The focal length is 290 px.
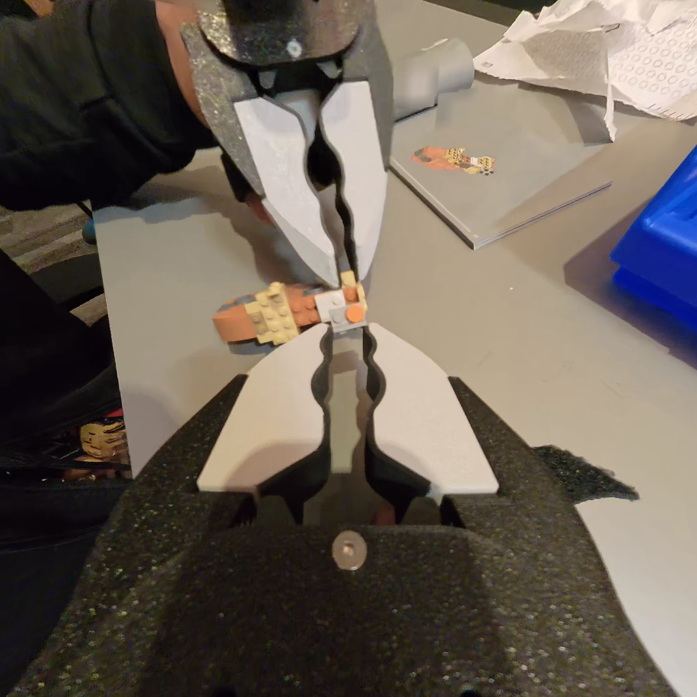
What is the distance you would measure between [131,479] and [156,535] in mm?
195

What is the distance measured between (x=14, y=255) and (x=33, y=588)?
2.468 m

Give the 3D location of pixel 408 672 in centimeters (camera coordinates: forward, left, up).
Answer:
(3.8, -0.8, -4.2)

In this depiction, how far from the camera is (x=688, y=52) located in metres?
0.249

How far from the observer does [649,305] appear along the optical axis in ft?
0.584

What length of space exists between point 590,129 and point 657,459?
291 millimetres

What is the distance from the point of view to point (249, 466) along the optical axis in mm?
67

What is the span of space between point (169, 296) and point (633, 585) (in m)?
0.316

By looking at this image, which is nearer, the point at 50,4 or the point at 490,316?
the point at 490,316

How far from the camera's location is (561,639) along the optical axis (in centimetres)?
4.1

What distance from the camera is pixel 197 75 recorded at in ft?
0.415

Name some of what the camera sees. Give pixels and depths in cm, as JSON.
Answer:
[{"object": "grey instruction booklet", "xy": [490, 196], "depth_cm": 23.6}, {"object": "orange round stud", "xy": [355, 314], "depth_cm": 13.8}, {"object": "torn white paper bag", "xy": [603, 56], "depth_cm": 25.7}, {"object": "blue bin", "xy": [664, 256], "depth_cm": 14.4}, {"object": "grey table", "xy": [490, 339], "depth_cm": 18.1}]

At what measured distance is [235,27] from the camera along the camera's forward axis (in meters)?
0.123

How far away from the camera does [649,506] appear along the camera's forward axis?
0.432ft

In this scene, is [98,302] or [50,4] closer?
[98,302]

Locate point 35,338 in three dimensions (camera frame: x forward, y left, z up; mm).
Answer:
(208, 223, 7)

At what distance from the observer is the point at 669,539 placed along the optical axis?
4.94 inches

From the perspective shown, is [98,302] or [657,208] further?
[98,302]
